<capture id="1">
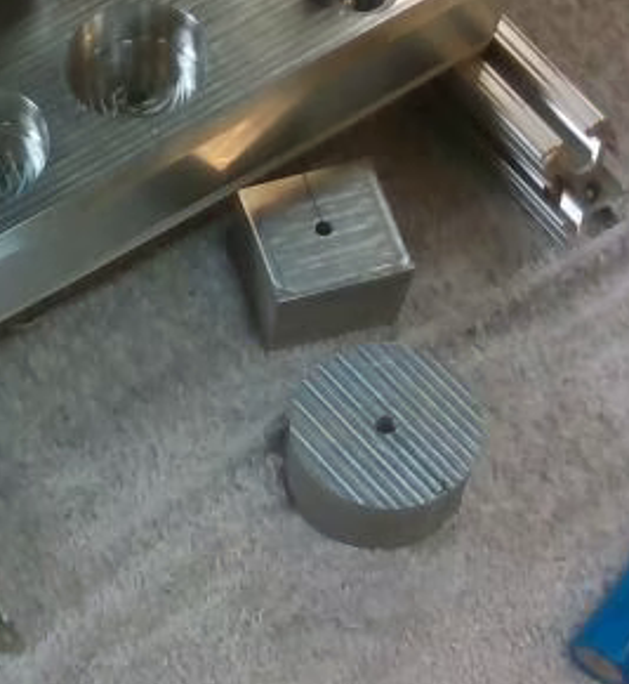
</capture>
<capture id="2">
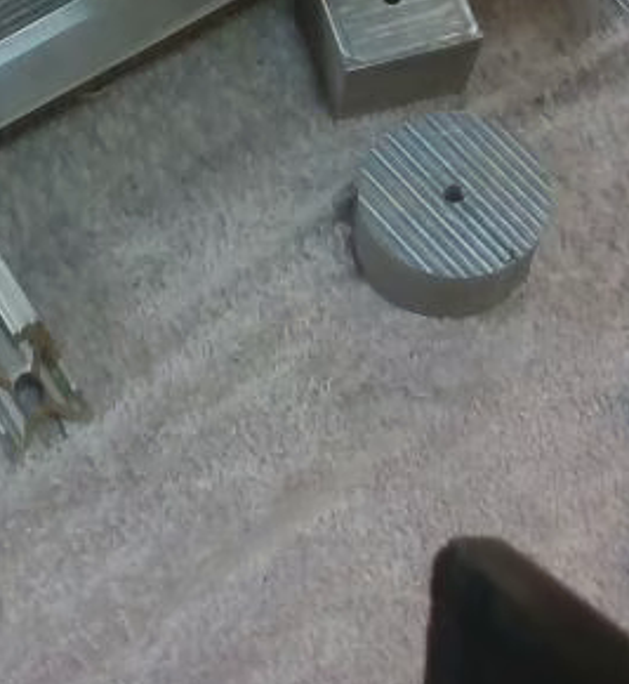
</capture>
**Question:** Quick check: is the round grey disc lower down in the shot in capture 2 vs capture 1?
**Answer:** no

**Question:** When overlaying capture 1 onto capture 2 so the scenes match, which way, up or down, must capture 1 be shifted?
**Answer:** up

